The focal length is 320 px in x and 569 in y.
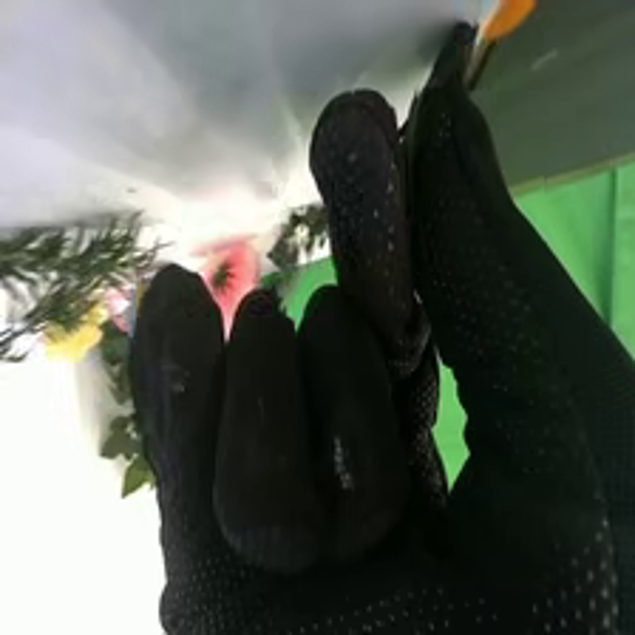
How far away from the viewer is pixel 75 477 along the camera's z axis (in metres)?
2.609

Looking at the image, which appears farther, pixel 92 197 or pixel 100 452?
pixel 100 452

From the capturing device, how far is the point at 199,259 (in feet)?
0.712

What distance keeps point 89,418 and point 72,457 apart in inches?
8.08

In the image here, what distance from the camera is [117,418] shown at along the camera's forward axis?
277.8cm

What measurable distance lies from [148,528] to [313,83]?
333.1 centimetres

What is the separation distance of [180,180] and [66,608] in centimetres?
339.7

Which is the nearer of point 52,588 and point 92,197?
point 92,197

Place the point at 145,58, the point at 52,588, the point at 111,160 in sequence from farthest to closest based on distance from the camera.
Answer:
the point at 52,588 > the point at 111,160 > the point at 145,58

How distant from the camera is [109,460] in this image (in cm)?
273.0

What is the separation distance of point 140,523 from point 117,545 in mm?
187

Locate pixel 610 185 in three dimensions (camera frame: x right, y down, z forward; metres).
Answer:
(0.981, -0.247, 1.074)

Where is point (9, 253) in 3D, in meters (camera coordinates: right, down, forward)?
(-0.115, -0.013, 0.118)

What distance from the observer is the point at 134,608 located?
107.94 inches

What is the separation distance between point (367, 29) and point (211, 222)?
0.112m

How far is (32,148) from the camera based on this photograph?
0.081 m

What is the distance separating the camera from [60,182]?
3.81 inches

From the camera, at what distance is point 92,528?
2640mm

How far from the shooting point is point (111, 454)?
2.740 meters

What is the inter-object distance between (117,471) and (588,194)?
3303mm

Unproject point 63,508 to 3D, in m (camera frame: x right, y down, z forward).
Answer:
(-2.074, 0.879, 2.563)

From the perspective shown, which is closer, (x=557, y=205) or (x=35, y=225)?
(x=35, y=225)

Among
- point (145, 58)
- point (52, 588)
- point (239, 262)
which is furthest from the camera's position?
point (52, 588)
